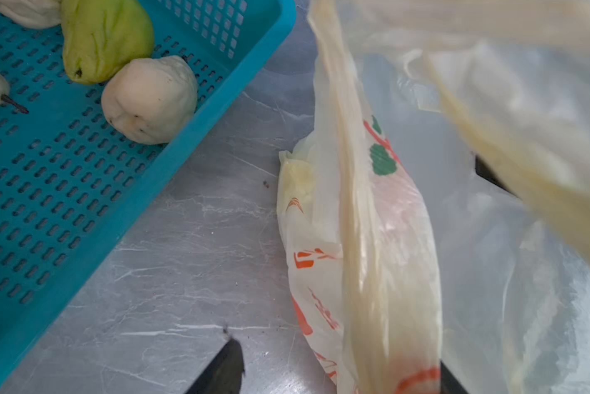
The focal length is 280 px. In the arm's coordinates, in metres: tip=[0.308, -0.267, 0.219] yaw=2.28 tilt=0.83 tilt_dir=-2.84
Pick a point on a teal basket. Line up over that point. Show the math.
Teal basket: at (45, 211)
Going straight down, the gripper lands at: (245, 308)
Offset right in the picture ≈ -0.165 m
Offset up in the picture ≈ 0.075 m
Picture right, in the arm's axes = (cos(yaw), sin(yaw)) = (cos(2.28), sin(2.28)) = (-0.651, 0.759)
Picture up, in the arm's axes = (-sin(yaw), cos(yaw)) = (-0.759, -0.651)
Move = offset right · picture right + offset up · picture up = -0.165 · (-0.651, 0.759) + 0.075 · (-0.759, -0.651) = (0.050, -0.174) m
New position = tip + move = (0.308, -0.267) + (0.050, -0.174) = (0.358, -0.441) m
Length of the move = √(0.050² + (-0.174)²) = 0.181 m
Lined up to begin with (within 0.02 m)? 0.181 ≥ 0.02, so no
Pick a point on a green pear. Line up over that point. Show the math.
Green pear: at (105, 28)
Going straight down, the gripper lands at: (245, 308)
Offset right in the picture ≈ -0.132 m
Offset up in the picture ≈ 0.204 m
Picture right, in the arm's axes = (cos(yaw), sin(yaw)) = (cos(2.28), sin(2.28)) = (-0.651, 0.759)
Picture up, in the arm's axes = (-sin(yaw), cos(yaw)) = (-0.759, -0.651)
Move = offset right · picture right + offset up · picture up = -0.132 · (-0.651, 0.759) + 0.204 · (-0.759, -0.651) = (-0.069, -0.233) m
New position = tip + move = (0.308, -0.267) + (-0.069, -0.233) = (0.239, -0.500) m
Length of the move = √((-0.069)² + (-0.233)²) = 0.243 m
Lined up to begin with (within 0.02 m)? 0.243 ≥ 0.02, so no
